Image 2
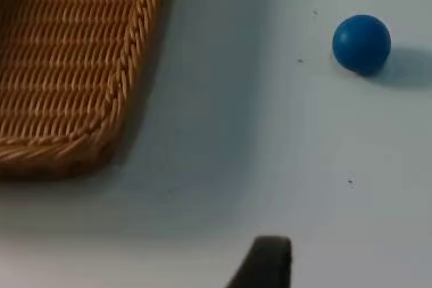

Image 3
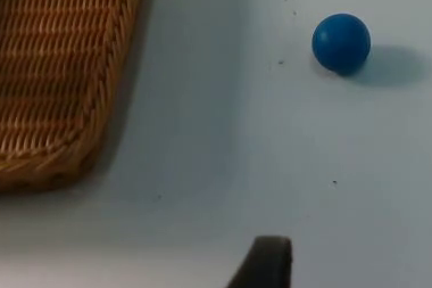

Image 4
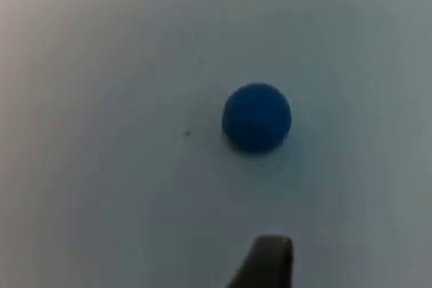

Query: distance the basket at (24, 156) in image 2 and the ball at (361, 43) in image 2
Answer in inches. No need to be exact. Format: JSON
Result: {"estimate_in": 9}
